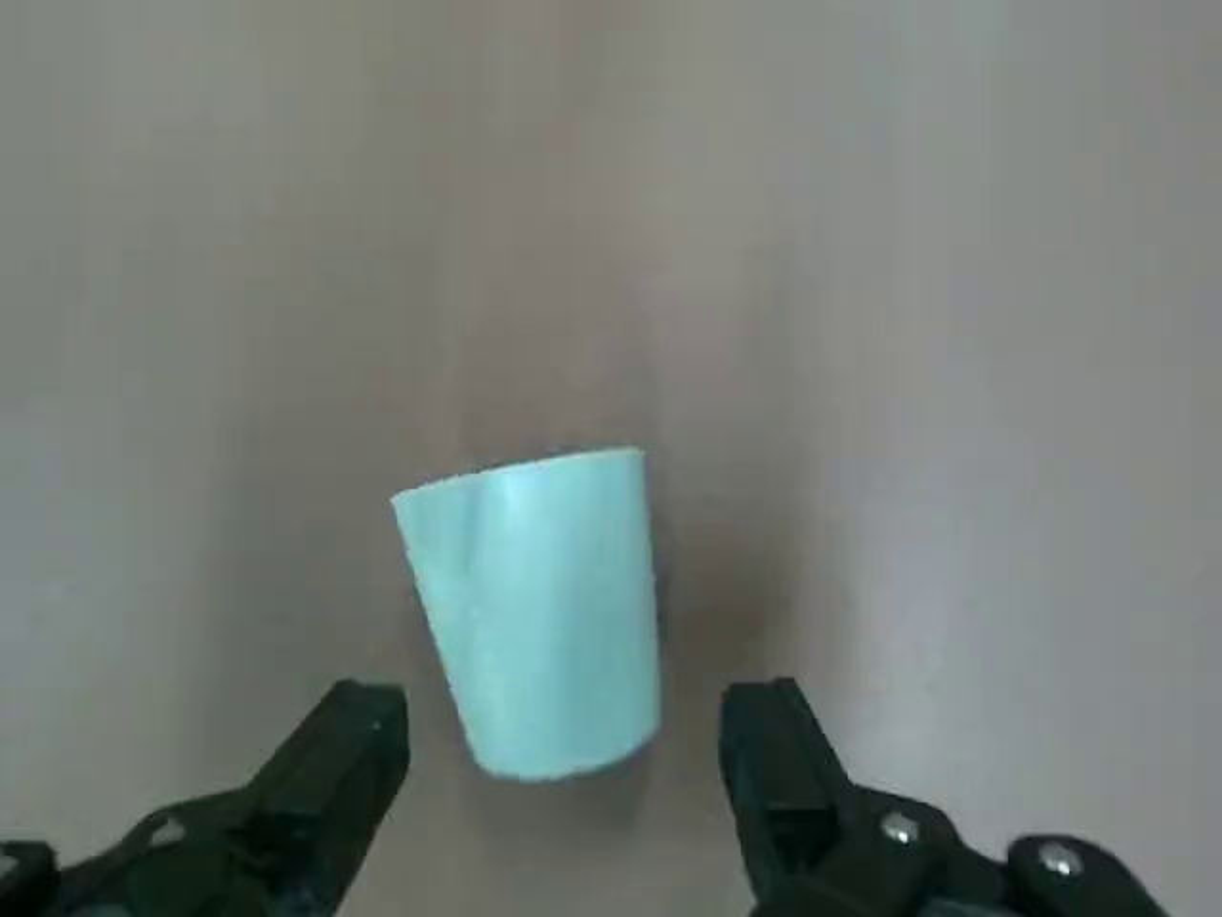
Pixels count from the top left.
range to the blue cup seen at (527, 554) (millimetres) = 194
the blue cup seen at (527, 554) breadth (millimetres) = 63
